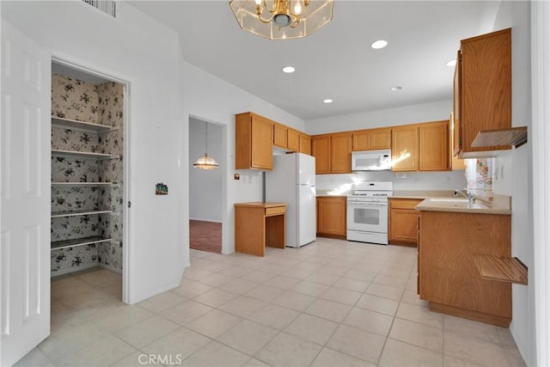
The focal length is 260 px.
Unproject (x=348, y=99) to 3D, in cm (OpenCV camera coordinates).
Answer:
(140, -160, 495)

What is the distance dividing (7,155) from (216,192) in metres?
6.48

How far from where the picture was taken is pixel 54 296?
264 centimetres

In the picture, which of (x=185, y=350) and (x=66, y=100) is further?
(x=66, y=100)

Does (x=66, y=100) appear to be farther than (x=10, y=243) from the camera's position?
Yes

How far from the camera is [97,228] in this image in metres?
3.71

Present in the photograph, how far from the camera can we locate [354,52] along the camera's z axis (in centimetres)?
323

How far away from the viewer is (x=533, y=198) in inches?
51.6

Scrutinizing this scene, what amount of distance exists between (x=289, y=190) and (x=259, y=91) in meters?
1.85

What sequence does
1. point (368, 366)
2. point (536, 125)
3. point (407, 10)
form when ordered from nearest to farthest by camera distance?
point (536, 125) → point (368, 366) → point (407, 10)

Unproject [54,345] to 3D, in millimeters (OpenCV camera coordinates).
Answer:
(-1532, 1129, 1812)

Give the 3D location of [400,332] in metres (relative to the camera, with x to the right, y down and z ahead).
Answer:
(0.95, 1.13, 1.99)

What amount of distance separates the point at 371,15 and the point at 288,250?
350 cm

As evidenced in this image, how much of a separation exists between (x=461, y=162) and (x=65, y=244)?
5632mm

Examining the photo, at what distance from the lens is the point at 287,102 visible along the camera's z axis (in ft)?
17.1

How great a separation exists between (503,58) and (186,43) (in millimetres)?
3051

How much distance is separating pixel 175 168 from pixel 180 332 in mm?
1640

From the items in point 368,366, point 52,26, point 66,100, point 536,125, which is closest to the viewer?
point 536,125

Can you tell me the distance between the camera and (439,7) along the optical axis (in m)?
2.42

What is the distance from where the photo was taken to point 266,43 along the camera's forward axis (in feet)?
9.96

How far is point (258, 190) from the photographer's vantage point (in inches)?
196

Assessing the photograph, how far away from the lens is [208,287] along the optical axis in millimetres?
2852

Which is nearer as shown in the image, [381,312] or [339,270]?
[381,312]
